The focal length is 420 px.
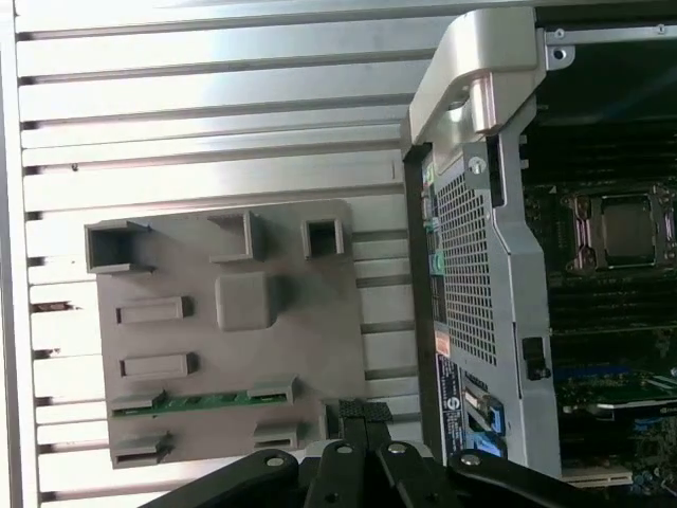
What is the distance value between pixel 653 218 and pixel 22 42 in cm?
56.1

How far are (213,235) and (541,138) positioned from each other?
288 millimetres

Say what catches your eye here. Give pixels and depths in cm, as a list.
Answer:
- grey holder tray (318, 350): 35.3 cm

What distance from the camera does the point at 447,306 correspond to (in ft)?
0.991

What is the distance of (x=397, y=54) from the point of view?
0.369 m

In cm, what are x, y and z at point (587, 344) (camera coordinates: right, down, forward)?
(20.8, 7.0, 34.4)

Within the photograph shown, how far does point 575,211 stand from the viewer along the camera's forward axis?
34.5 centimetres

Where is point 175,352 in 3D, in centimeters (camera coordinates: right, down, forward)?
(-13.4, 7.7, 34.7)

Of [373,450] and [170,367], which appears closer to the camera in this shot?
[373,450]

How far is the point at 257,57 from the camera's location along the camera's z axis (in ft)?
1.200

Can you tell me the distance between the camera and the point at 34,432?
351 millimetres

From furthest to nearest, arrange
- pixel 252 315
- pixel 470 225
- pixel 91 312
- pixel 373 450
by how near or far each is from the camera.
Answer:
pixel 91 312 → pixel 470 225 → pixel 252 315 → pixel 373 450

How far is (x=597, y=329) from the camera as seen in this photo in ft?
1.127

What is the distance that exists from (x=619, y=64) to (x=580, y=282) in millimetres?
176

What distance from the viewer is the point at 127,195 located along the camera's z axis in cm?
36.0

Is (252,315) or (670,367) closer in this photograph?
(252,315)

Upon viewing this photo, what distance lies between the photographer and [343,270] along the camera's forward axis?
35.7 centimetres

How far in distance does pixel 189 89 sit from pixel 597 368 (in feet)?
1.364
